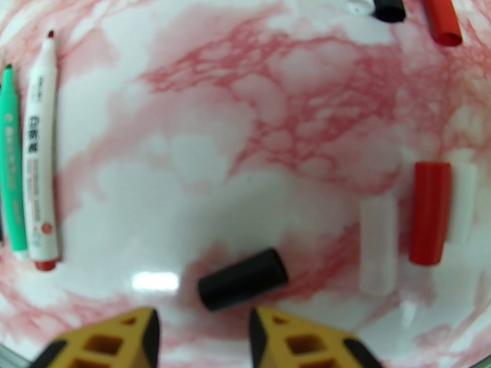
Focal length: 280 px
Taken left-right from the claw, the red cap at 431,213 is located 3.0 inches to the right.
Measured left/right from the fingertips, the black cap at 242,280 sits 0.4 inches to the right.
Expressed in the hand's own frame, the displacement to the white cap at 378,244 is 2.5 inches to the right, 0.9 inches up and 0.5 inches forward.
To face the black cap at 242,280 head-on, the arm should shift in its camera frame up.
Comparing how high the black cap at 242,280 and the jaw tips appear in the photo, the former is higher.
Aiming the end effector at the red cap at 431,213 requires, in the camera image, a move up.
